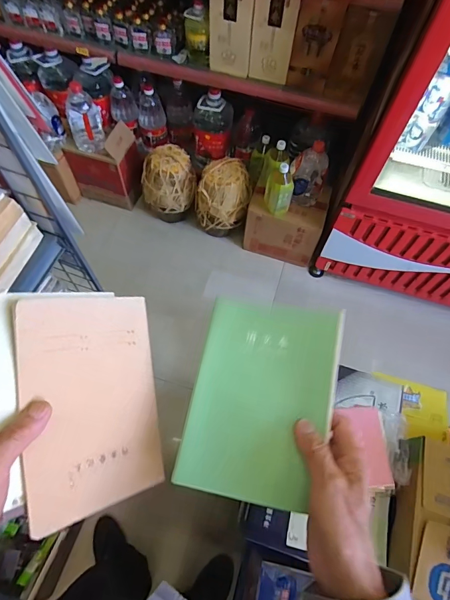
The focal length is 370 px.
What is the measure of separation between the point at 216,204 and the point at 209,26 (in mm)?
580

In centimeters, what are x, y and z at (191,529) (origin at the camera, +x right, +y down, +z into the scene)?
(-10.6, 72.9, 117.6)

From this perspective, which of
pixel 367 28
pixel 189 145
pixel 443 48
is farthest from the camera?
pixel 189 145

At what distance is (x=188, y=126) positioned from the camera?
5.466 ft

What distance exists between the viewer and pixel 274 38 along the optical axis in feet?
3.866

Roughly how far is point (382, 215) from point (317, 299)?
0.502 meters

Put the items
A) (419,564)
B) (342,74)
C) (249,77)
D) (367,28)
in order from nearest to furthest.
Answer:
(419,564)
(367,28)
(342,74)
(249,77)

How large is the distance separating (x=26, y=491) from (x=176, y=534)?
1031 millimetres

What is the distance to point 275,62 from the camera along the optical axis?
1243mm

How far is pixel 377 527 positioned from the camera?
68.4 cm

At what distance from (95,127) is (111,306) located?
4.346 feet

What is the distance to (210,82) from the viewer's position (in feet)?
4.501

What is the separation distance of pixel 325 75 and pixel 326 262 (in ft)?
2.220

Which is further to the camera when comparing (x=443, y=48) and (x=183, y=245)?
(x=183, y=245)

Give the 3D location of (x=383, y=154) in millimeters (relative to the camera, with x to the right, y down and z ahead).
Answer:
(455, -417, 1065)

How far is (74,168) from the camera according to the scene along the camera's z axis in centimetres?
163.7

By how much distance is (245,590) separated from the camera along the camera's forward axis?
0.989 m

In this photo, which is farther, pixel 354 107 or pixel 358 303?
pixel 358 303

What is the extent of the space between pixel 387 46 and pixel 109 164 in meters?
1.068

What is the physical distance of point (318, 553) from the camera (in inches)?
12.39

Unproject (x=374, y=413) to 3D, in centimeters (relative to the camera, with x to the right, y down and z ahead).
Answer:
(29.2, 22.3, 72.7)

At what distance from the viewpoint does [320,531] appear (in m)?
0.313

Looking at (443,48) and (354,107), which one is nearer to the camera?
(443,48)
